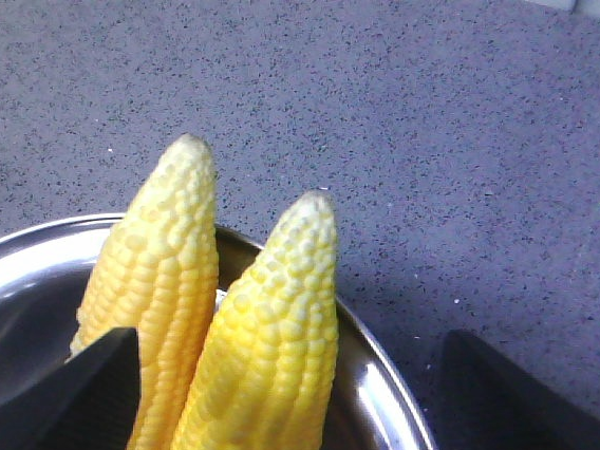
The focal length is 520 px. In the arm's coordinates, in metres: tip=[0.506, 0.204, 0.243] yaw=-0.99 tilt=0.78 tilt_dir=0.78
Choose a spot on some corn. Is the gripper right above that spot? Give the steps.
Corn: pixel (247, 435)
Going straight down, the gripper lands at: (312, 384)
Offset right in the image ≈ -0.019 m
Offset up in the image ≈ -0.013 m
Image right, in the arm's axes = (cos(yaw), sin(yaw)) = (cos(-0.99), sin(-0.99)) = (0.549, -0.836)
Image up, in the arm's axes = (-sin(yaw), cos(yaw)) = (0.836, 0.549)
Move = offset right × image right + offset up × image up = -0.019 × (0.549, -0.836) + (-0.013) × (0.836, 0.549) = (-0.021, 0.009) m
Goal = tip + move = (0.506, 0.204) + (-0.021, 0.009) = (0.485, 0.213) m
Length of the move = √((-0.021)² + 0.009²) = 0.023 m
Lined up (within 0.02 m)? 0.023 ≥ 0.02, so no
